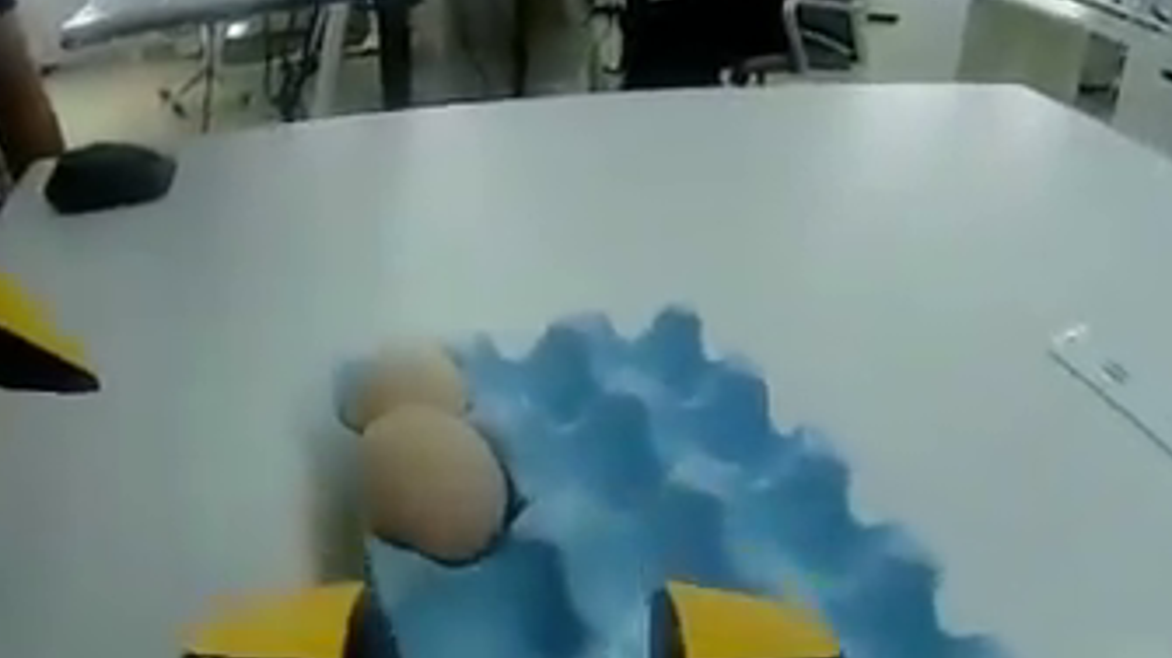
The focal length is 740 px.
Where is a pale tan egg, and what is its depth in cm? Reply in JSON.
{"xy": [400, 379], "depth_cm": 22.5}
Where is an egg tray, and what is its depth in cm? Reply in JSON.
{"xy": [655, 470], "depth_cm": 21.3}
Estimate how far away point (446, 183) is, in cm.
48.4
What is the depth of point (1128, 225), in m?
0.456
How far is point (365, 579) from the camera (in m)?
0.210
